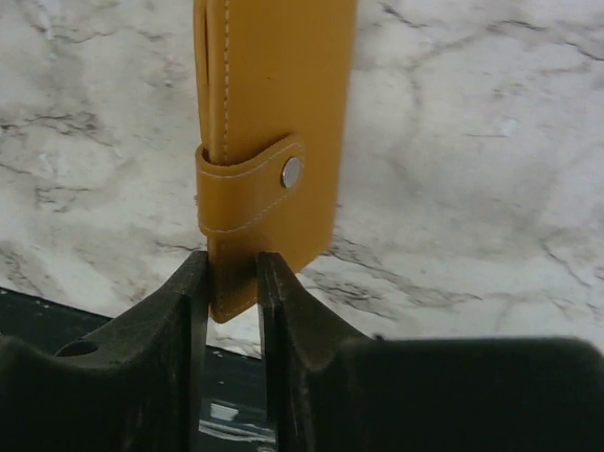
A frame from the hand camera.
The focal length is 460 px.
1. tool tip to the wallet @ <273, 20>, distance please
Distance is 0.074 m.
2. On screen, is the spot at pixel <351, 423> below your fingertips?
Yes.
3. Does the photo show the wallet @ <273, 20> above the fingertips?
Yes.
